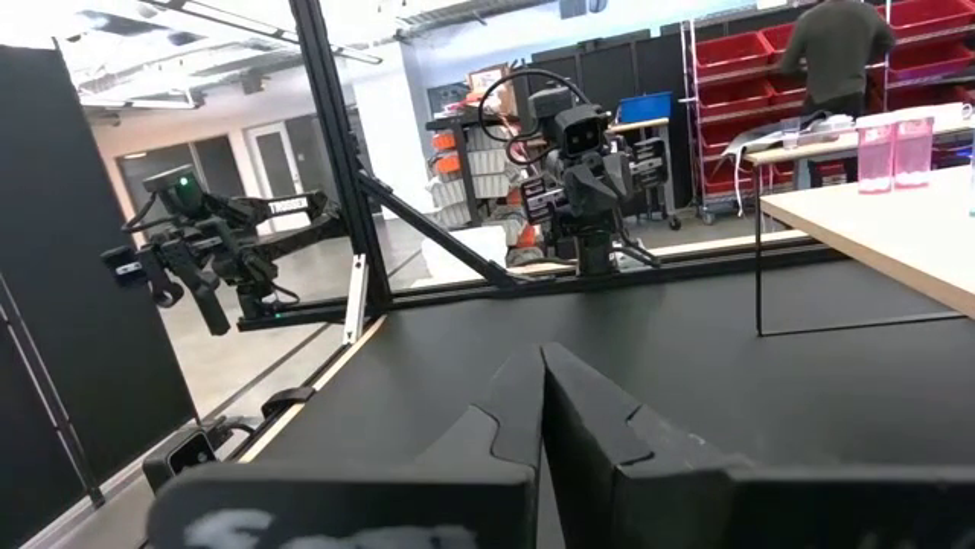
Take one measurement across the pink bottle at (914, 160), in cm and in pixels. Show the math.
Real span ≈ 5.5 cm
Opposite edges: (914, 118), (914, 186)
Span in pixels = 186 - 118 = 68 px
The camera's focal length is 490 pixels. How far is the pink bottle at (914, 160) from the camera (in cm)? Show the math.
Depth = focal length × real span / span in pixels = 490 × 5.5 / 68 = 39.6 cm
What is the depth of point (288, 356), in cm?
293.5
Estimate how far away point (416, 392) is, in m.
0.541
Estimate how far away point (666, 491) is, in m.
0.046
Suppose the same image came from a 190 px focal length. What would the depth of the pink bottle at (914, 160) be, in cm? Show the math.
Depth = focal length × real span / span in pixels = 190 × 5.5 / 68 = 15.4 cm
